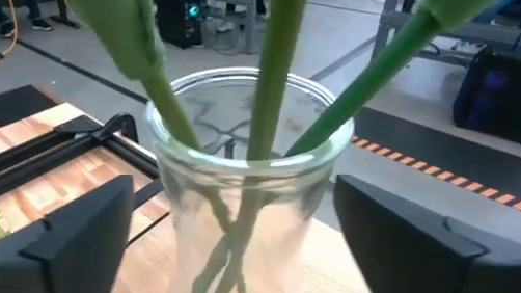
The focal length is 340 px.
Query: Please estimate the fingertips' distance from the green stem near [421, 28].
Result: 0.066 m
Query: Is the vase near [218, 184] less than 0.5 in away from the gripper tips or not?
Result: no
